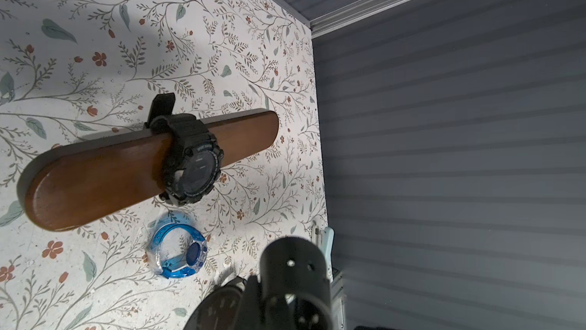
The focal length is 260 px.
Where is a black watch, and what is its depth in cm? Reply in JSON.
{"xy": [192, 167], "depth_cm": 19.6}
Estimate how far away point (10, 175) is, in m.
0.24
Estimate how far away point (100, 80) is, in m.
0.31
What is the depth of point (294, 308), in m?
0.08
